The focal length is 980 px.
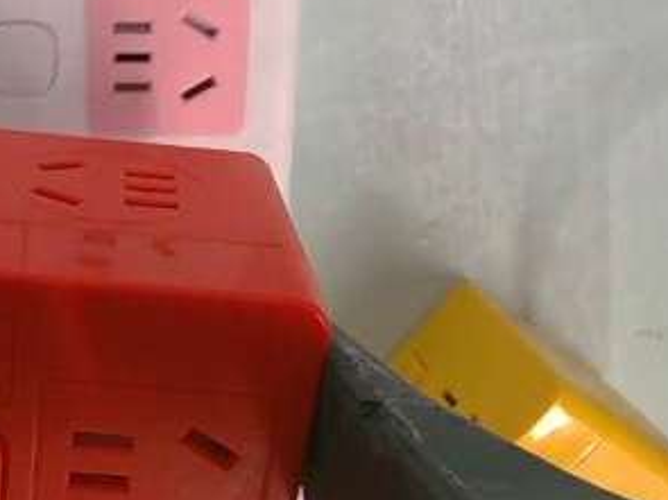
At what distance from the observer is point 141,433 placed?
0.401 feet

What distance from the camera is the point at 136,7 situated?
19.6 centimetres

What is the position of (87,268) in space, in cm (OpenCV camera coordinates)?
(-3.0, 0.2, 11.7)

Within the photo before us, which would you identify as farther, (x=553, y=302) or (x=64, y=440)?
(x=553, y=302)

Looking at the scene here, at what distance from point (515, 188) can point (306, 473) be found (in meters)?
0.150

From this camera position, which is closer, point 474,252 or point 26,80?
point 26,80

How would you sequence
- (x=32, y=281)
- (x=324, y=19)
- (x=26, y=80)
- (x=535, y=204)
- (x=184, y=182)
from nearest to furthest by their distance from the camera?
(x=32, y=281)
(x=184, y=182)
(x=26, y=80)
(x=324, y=19)
(x=535, y=204)

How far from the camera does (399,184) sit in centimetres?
26.1

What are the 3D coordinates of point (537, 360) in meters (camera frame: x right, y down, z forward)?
(0.044, 0.025, 0.236)

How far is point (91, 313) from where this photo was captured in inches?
4.55

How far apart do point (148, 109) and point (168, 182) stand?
0.194 feet

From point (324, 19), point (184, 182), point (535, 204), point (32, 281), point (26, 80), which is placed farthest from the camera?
point (535, 204)

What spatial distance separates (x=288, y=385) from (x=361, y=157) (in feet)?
0.449

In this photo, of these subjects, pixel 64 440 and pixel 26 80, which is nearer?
pixel 64 440

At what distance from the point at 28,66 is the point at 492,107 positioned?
0.121 m

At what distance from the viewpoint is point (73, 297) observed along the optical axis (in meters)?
0.114

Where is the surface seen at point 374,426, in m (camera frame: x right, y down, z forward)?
(0.004, 0.018, 0.106)

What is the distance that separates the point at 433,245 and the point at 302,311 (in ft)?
0.492

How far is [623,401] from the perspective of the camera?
28.3 centimetres

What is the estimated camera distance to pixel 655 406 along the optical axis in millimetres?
307

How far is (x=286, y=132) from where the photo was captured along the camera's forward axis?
8.41 inches

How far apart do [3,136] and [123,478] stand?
0.064m

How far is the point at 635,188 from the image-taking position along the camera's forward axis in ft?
0.913
